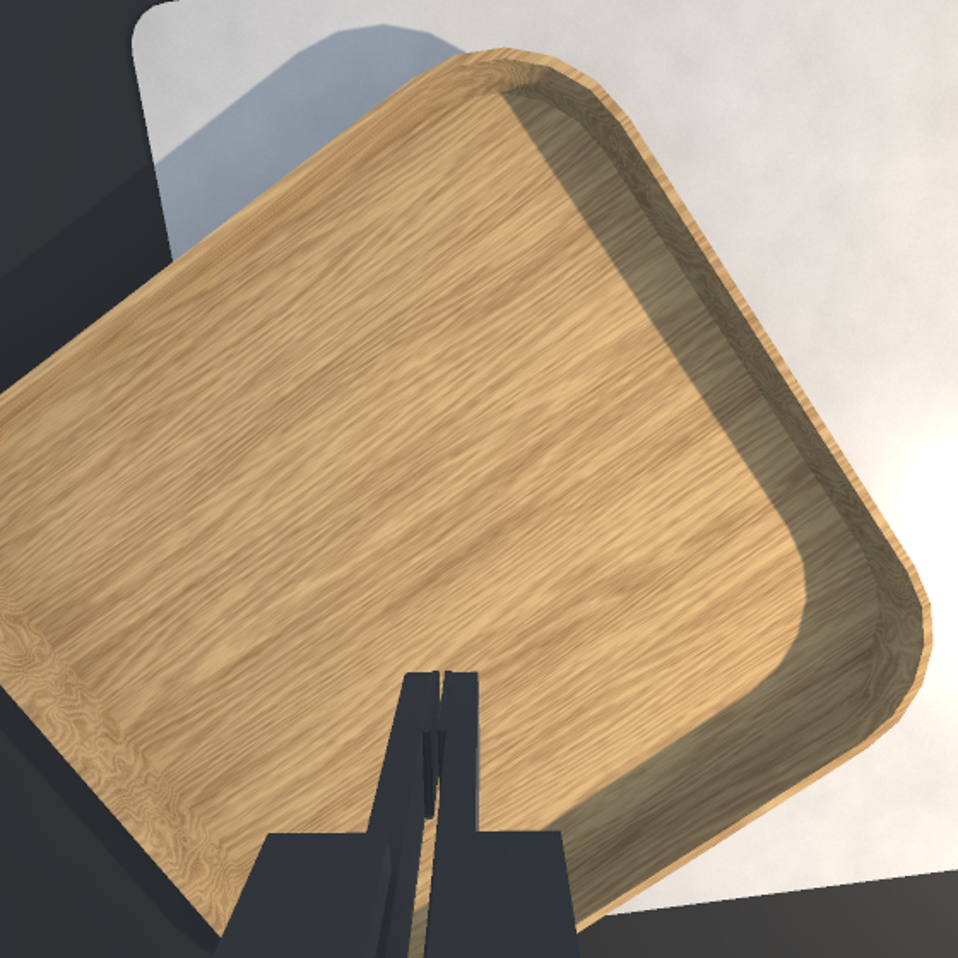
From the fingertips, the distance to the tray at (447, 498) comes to 0.152 m.
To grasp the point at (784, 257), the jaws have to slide right.
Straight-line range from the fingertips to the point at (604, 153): 0.220 m.
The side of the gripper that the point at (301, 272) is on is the left.
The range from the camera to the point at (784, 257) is 0.290 m.
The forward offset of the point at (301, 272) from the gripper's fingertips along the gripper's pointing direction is 0.152 m.
